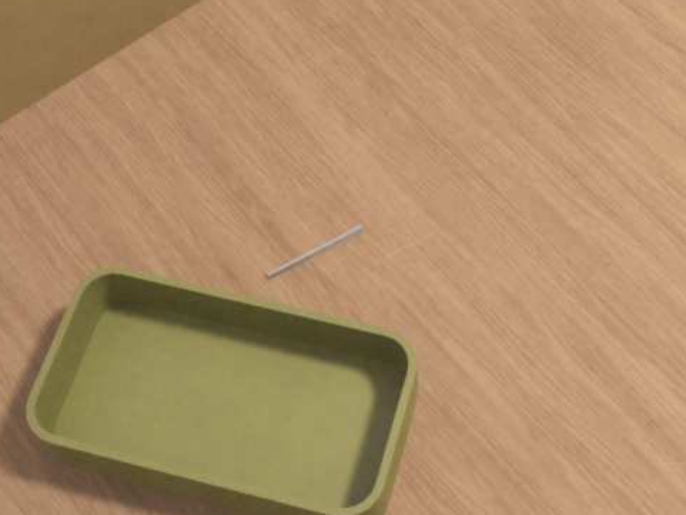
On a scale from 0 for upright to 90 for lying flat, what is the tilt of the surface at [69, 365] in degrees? 0
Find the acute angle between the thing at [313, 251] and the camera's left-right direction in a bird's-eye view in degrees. 29
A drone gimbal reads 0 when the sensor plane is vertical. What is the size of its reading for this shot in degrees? 62
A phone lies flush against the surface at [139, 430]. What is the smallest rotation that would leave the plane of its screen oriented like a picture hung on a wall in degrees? 90
